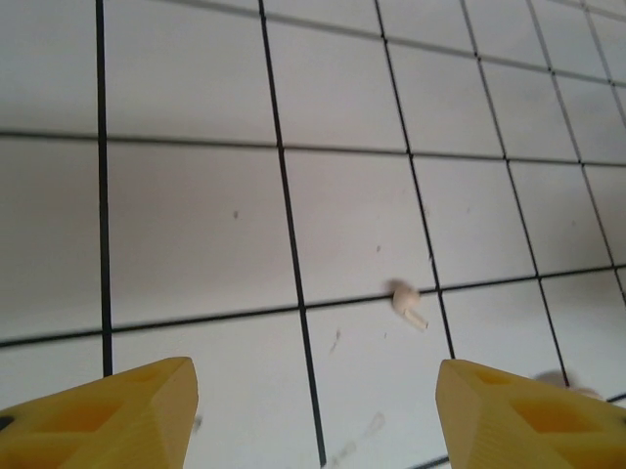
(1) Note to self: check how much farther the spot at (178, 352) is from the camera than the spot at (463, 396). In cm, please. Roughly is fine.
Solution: ~12 cm
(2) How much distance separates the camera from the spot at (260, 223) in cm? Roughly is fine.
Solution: ~23 cm
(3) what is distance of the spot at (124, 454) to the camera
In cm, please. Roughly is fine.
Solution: ~6 cm
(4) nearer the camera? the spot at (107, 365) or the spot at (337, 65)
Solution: the spot at (107, 365)
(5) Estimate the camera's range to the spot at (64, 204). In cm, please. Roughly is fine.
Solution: ~19 cm
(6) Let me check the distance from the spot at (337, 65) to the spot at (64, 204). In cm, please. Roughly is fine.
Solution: ~20 cm
